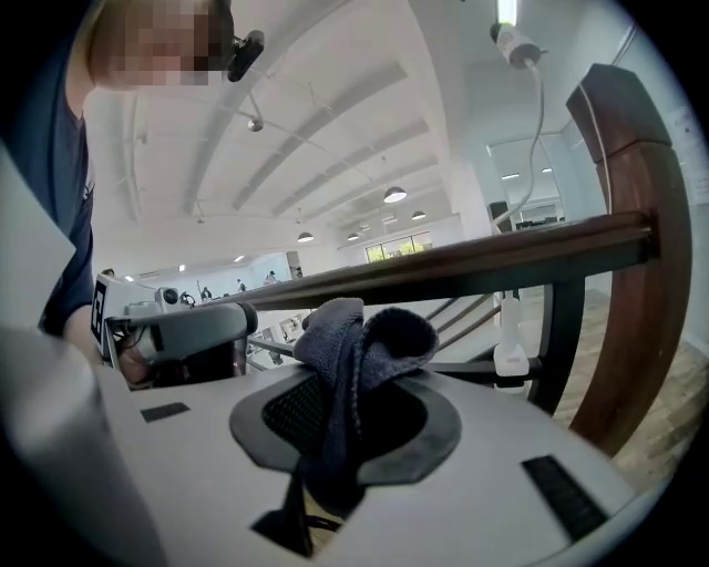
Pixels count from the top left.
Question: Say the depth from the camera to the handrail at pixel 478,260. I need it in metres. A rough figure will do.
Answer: 0.19

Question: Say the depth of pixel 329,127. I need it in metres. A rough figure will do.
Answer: 2.51

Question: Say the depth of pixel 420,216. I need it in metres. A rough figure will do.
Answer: 5.57

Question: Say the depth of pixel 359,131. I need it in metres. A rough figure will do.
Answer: 2.73

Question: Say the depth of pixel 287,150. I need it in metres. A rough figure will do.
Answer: 2.89

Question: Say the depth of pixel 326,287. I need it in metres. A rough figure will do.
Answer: 0.34

